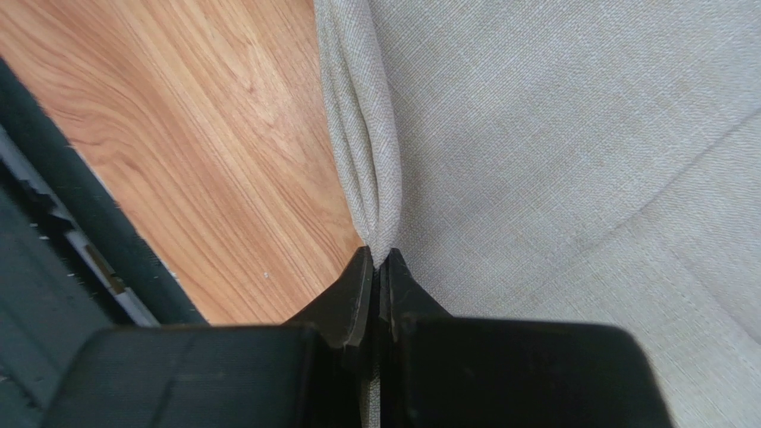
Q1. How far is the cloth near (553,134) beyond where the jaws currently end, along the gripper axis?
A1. That'd be 1.3in.

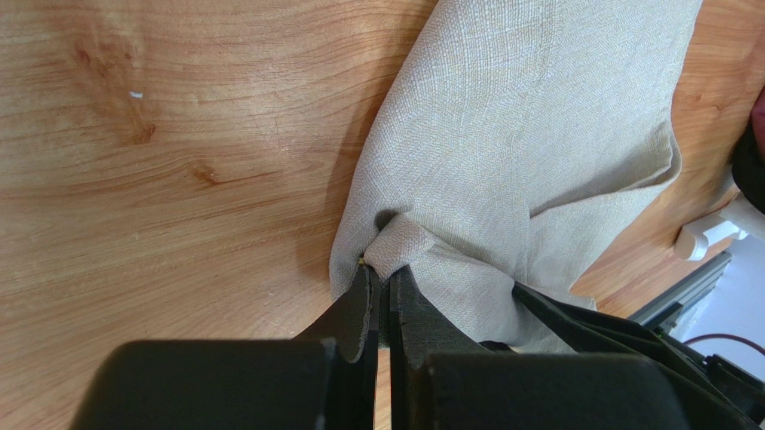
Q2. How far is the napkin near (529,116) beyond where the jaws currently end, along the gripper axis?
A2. That'd be 2.9in.

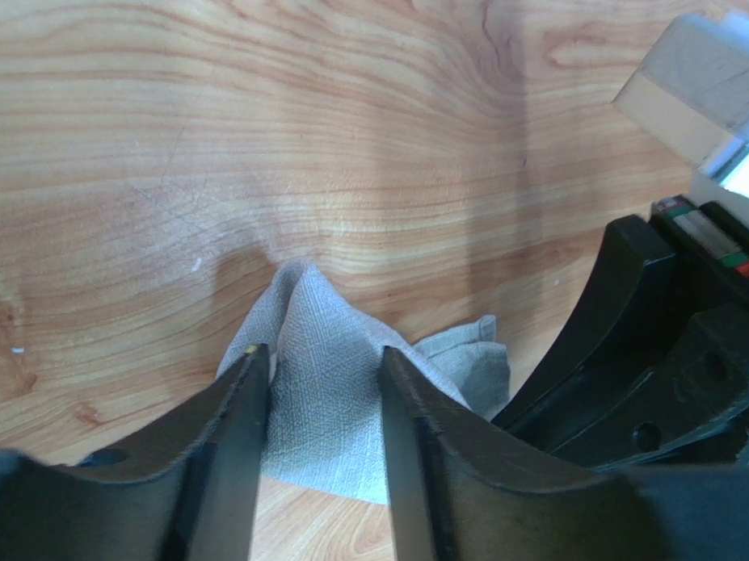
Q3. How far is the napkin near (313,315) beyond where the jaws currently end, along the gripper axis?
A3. That'd be 0.4in.

